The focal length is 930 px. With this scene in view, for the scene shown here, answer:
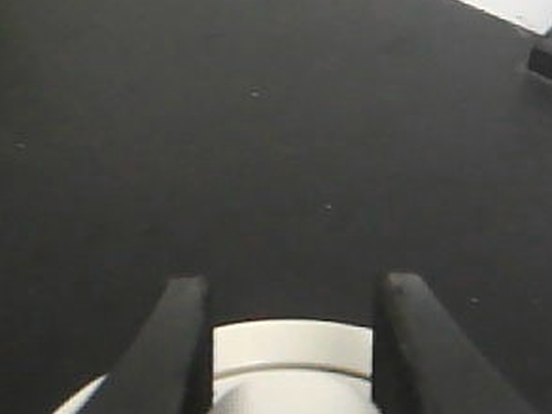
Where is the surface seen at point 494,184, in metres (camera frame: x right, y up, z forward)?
(0.158, 0.017, 0.675)

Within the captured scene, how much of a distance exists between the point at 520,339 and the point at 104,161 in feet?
0.98

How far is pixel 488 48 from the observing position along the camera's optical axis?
0.89 m

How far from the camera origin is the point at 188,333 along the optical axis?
0.10 meters

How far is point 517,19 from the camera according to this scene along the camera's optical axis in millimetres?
952

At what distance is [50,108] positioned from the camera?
27.77 inches

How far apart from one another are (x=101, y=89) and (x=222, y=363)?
2.054 ft

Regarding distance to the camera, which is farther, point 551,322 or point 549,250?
point 549,250

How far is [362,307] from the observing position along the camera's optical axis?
0.54 metres

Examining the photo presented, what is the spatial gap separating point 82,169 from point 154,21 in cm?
26.8

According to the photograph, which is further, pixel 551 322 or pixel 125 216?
pixel 125 216

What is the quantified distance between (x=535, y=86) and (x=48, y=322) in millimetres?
502

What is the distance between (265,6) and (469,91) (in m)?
0.24

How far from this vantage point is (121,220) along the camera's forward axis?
1.943ft

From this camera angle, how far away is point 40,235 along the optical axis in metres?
0.57

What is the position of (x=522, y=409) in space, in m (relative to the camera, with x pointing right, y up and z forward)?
(0.023, -0.018, 0.088)

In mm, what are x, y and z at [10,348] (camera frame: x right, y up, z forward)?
(-136, -72, 489)

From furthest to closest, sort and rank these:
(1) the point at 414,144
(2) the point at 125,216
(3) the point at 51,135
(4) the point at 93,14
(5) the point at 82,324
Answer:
(4) the point at 93,14, (1) the point at 414,144, (3) the point at 51,135, (2) the point at 125,216, (5) the point at 82,324

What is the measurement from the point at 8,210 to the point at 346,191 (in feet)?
0.73

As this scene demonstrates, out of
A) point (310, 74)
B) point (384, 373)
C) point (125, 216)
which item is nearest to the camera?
point (384, 373)

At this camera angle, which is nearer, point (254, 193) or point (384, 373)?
point (384, 373)

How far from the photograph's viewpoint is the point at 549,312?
558 millimetres

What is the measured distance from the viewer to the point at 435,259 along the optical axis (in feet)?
1.94
